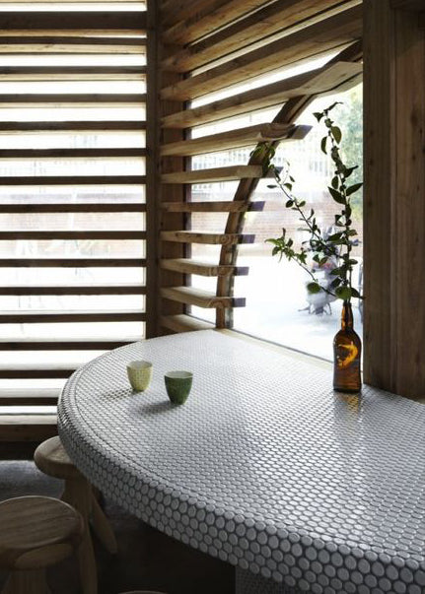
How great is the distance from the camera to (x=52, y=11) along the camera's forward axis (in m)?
4.41

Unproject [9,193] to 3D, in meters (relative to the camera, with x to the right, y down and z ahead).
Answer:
(-1.29, -0.66, 4.55)

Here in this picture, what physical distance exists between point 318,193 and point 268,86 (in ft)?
1.72

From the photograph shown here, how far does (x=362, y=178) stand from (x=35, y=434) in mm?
2803

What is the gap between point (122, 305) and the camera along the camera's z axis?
467 cm

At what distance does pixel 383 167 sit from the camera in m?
2.35

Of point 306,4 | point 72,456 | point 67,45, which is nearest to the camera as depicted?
point 72,456

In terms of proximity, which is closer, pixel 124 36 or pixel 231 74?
pixel 231 74

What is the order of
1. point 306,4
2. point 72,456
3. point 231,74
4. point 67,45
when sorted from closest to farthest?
point 72,456 → point 306,4 → point 231,74 → point 67,45

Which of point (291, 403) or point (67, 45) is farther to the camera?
point (67, 45)

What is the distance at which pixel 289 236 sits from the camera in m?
3.36

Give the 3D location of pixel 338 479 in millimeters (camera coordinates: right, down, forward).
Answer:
(276, 399, 1569)

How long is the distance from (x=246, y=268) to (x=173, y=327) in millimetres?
759

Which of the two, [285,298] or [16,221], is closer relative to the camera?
[285,298]

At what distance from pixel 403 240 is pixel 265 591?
46.9 inches

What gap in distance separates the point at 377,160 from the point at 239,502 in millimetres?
1364

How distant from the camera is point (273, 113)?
3.44m

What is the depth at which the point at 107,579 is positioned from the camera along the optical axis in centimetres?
305

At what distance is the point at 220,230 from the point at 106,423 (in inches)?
83.5

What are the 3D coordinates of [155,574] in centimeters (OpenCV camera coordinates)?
(-24, 118, 305)

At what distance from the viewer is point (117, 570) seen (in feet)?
10.2

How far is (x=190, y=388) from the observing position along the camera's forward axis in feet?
7.52

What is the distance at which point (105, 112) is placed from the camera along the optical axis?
4.51 m
